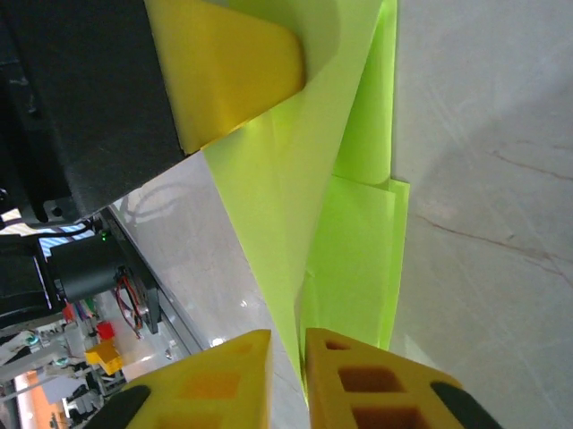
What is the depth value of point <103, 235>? About 0.371 m from the camera.
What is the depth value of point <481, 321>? About 0.075 m from the camera.
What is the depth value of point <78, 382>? About 3.454 m from the camera.
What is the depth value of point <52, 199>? About 0.096 m from the camera.
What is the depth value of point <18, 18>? About 0.068 m from the camera.
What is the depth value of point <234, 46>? About 0.078 m from the camera.
